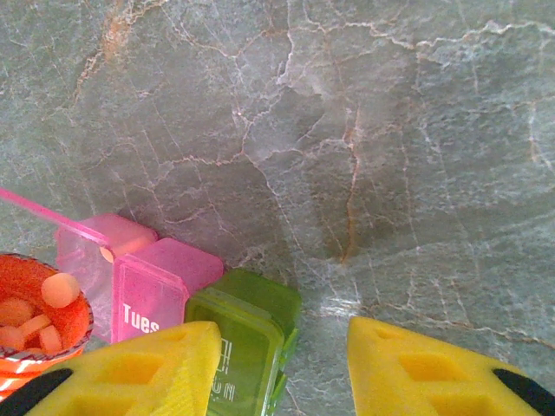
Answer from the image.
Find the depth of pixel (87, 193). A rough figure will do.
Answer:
Estimated at 14 cm.
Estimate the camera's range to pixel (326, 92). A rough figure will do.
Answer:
9 cm.
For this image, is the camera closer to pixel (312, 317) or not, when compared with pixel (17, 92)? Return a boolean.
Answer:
True
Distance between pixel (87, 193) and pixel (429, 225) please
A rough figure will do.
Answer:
About 13 cm.
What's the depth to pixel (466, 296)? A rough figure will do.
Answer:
The camera is 9 cm from pixel (466, 296).
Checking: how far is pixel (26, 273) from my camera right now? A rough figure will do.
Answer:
Estimated at 10 cm.
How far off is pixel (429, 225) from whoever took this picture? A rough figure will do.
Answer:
It's about 8 cm away.
